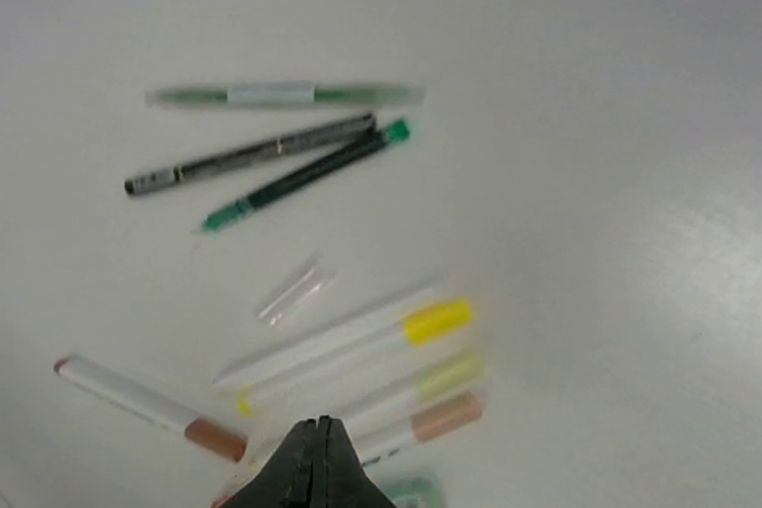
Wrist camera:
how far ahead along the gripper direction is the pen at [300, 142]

Roughly 0.198 m.

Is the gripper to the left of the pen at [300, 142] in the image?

no

